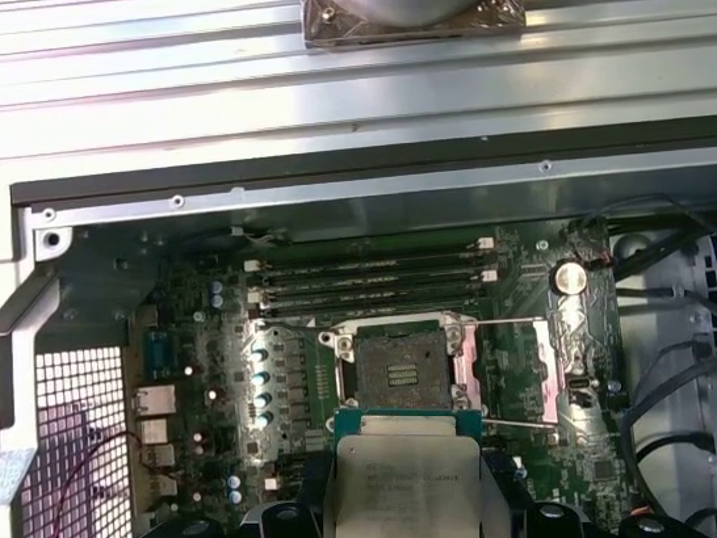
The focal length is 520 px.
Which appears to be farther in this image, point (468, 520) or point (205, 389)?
point (205, 389)

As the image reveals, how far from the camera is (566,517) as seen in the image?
4.30 inches

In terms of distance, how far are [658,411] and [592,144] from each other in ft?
0.756

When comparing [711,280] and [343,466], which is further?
[711,280]

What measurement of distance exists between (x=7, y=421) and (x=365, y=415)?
0.498ft

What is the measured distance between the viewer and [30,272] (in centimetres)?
20.2

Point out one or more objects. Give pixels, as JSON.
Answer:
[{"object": "thin silvery cpu cover", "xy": [545, 375]}]

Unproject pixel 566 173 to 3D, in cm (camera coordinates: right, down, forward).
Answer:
(7.8, -3.5, 19.2)

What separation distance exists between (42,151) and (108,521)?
0.262 metres

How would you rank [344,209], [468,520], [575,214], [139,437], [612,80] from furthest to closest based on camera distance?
1. [612,80]
2. [575,214]
3. [139,437]
4. [344,209]
5. [468,520]

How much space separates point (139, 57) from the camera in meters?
0.388

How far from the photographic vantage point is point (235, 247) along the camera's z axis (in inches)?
13.37

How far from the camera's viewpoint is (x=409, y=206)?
0.269 m

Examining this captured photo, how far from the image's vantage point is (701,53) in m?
0.360

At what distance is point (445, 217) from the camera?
1.017ft

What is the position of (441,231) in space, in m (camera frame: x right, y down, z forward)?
(0.054, -0.024, 0.339)

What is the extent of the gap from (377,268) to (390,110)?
11.9 cm

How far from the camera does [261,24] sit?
386 mm
